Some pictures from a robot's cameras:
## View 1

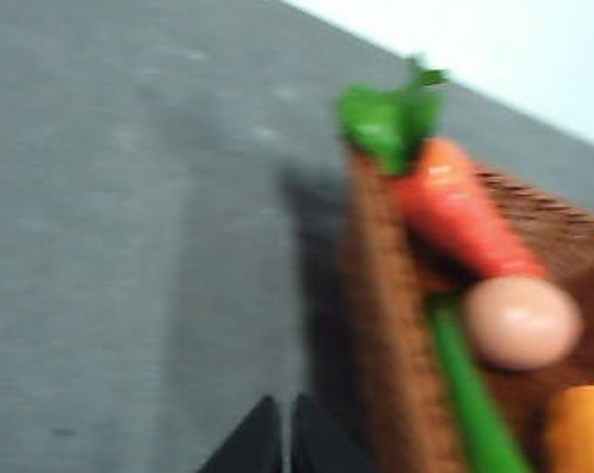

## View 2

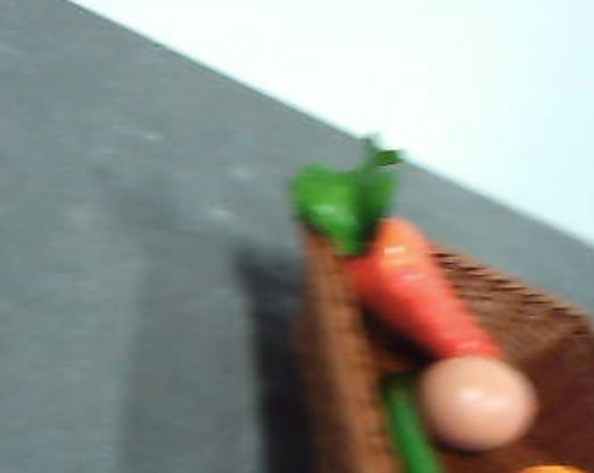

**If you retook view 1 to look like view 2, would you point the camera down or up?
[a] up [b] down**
[a]

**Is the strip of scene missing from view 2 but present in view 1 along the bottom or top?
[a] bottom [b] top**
[a]

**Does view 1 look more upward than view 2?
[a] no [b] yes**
[a]

